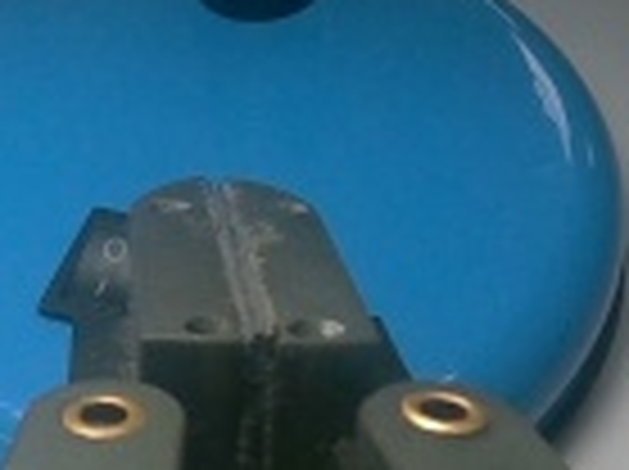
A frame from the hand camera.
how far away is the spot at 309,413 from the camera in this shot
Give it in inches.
The camera is 3.2 inches from the spot at 309,413.

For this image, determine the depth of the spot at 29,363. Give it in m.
Looks like 0.131 meters.

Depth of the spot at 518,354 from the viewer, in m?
0.142 meters.

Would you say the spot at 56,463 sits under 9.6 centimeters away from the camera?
Yes

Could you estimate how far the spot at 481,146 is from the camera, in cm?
Close to 16.3 centimeters.

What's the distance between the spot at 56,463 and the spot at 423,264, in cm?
Somewhere around 8.9 centimeters.

